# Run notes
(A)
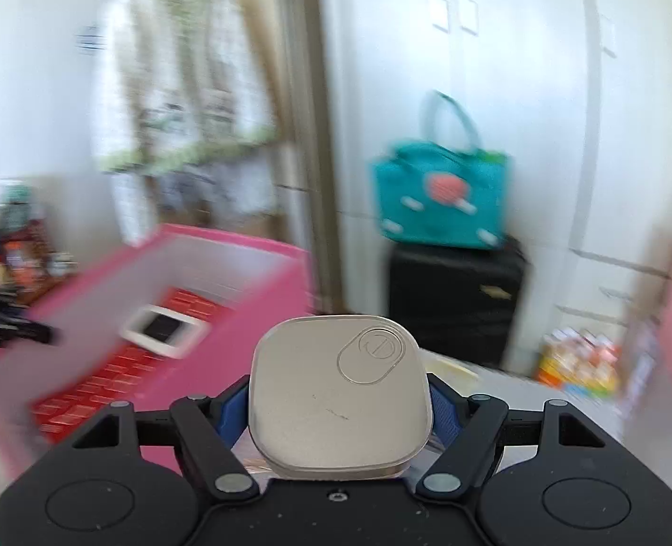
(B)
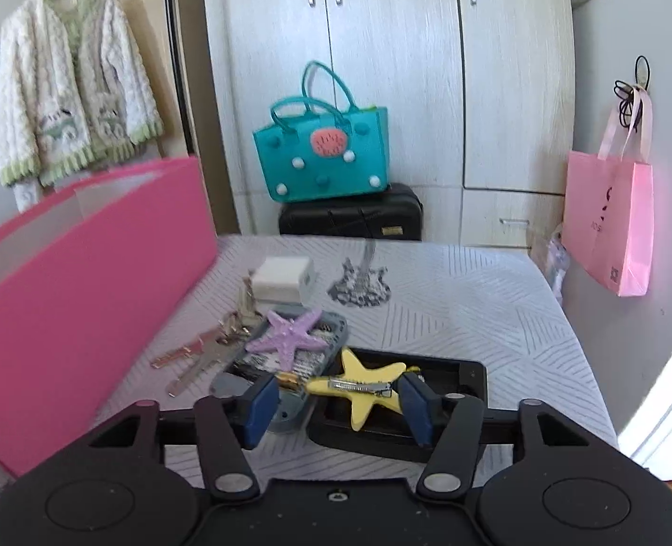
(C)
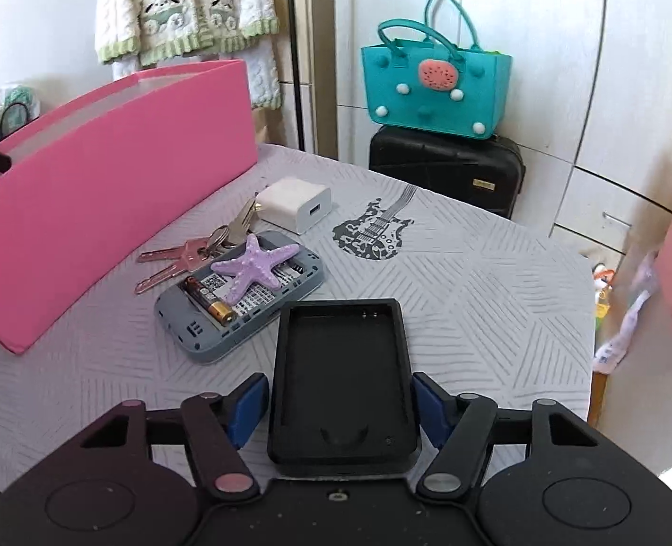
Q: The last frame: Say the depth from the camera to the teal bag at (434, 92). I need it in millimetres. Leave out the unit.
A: 683
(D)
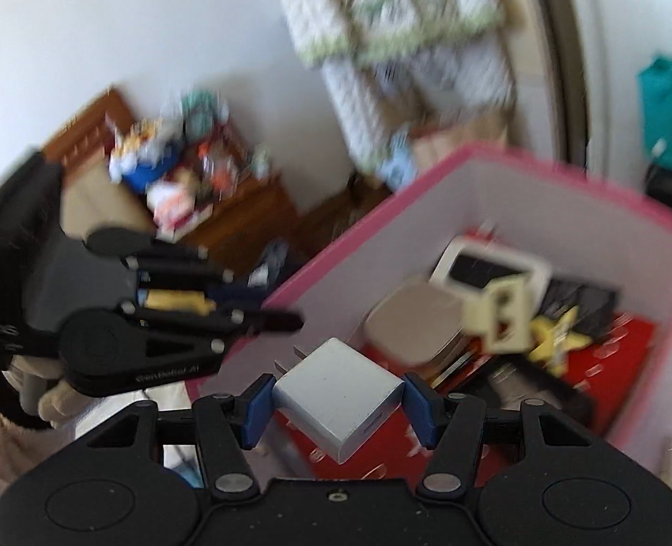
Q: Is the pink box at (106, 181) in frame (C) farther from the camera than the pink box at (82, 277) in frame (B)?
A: Yes.
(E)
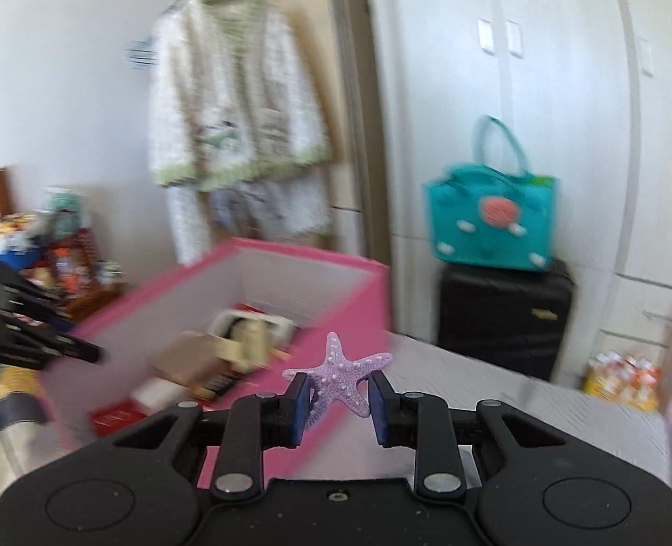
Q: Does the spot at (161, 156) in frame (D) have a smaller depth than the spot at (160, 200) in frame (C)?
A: No.
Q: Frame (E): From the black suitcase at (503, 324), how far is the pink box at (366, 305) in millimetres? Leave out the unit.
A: 623
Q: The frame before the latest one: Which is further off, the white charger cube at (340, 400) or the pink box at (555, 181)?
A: pink box
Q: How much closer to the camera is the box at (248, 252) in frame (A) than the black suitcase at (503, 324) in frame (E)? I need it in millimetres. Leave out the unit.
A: 438
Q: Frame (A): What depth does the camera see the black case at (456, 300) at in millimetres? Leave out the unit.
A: 815
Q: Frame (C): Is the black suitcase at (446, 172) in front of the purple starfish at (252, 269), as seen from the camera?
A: No.
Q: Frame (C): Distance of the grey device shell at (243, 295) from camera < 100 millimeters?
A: No.
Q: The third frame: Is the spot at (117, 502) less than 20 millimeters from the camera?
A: No.
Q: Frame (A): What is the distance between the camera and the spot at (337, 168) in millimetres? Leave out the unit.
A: 1078
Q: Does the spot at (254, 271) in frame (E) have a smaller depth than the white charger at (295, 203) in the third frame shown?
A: No.
